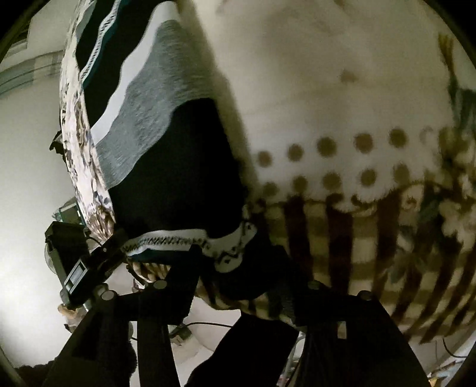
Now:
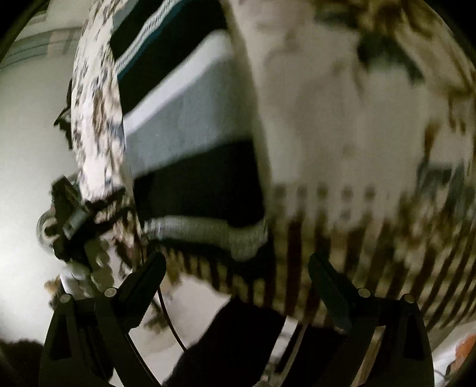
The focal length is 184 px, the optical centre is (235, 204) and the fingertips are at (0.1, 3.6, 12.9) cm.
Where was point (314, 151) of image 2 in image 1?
[299, 89]
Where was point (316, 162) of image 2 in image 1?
[305, 104]
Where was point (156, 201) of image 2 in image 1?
[132, 210]
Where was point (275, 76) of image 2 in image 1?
[232, 19]
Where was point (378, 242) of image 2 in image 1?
[420, 211]
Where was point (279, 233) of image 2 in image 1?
[274, 220]
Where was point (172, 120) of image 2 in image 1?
[133, 112]
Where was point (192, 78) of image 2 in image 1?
[145, 60]
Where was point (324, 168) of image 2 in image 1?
[318, 109]
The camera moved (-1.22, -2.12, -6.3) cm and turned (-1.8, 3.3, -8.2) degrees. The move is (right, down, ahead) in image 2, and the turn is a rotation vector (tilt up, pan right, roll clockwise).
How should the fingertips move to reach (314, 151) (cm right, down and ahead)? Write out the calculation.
Match in image 1: (299, 89)
Lens distortion: too large to triangulate
Depth: about 13.1 cm
Right of the camera: about 6.2 cm
Down from the camera: about -4.2 cm
From the fingertips = (right, down, depth) - fingertips = (6.2, -4.2, 13.1) - (0.1, 3.6, 12.9) = (6.1, -7.8, 0.2) cm
If I closed now, would that point be between the fingertips? no
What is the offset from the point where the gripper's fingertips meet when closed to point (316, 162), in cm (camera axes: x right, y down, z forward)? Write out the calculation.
Match in image 1: (305, 104)
Lens distortion: too large to triangulate
Depth: about 13.4 cm
Right of the camera: about 6.4 cm
Down from the camera: about -3.3 cm
From the fingertips = (right, down, depth) - fingertips = (6.4, -3.3, 13.4) - (0.1, 3.6, 12.9) = (6.3, -6.9, 0.5) cm
If I closed now, would that point be between the fingertips? no
